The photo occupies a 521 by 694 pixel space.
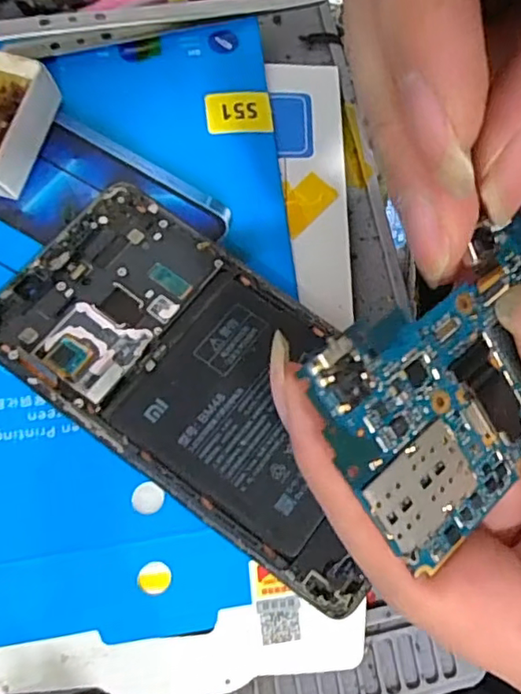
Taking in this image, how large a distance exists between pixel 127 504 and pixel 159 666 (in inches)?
2.00

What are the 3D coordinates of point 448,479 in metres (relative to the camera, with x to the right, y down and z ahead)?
(0.037, 0.026, 0.103)

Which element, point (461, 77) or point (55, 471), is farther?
point (55, 471)

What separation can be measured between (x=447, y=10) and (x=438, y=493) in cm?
7.9

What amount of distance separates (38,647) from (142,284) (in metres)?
0.121

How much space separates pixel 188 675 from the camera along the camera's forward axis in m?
0.176

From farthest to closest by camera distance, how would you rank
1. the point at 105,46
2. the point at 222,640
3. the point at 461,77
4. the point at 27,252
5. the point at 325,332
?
the point at 105,46 > the point at 27,252 > the point at 325,332 > the point at 222,640 > the point at 461,77

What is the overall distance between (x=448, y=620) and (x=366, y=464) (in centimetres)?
3.4

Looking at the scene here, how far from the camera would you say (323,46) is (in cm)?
25.9

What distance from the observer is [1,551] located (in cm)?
19.2

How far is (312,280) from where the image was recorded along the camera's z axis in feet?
0.703

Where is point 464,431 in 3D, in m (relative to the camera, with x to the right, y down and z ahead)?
(0.041, 0.017, 0.107)

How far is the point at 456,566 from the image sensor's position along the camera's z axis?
0.102m

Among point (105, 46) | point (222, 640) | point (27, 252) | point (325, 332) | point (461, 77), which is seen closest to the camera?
point (461, 77)

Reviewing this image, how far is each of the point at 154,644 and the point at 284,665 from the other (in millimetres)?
41

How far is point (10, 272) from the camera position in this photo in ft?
0.736

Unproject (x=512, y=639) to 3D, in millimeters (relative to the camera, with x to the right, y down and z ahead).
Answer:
(48, 55, 97)

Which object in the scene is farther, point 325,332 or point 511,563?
point 325,332

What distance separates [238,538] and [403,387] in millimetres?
98

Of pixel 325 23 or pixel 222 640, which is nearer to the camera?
pixel 222 640

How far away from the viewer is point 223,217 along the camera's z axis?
0.739ft

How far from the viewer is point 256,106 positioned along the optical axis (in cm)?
24.0

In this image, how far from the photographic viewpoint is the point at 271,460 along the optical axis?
0.605 ft
